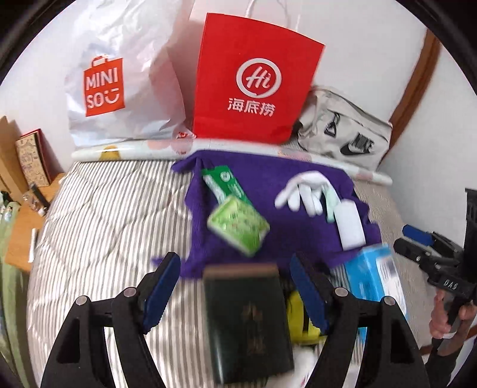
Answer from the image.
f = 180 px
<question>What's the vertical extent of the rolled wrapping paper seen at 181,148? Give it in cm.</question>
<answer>It's 4.0 centimetres tall.</answer>
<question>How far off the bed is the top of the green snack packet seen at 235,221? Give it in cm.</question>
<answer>Its top is 4.2 centimetres up.</answer>
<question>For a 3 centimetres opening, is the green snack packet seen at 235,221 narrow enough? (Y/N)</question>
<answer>N</answer>
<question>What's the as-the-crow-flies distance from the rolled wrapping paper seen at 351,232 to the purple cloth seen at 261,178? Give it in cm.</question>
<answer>I'd say 18.8 centimetres.</answer>
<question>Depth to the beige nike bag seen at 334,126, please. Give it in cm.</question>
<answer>The camera is 36.4 centimetres from the beige nike bag seen at 334,126.</answer>
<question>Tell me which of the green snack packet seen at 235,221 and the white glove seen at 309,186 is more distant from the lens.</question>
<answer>The white glove is the farther one.</answer>
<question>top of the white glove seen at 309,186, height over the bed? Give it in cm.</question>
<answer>It reaches 5.9 centimetres.</answer>
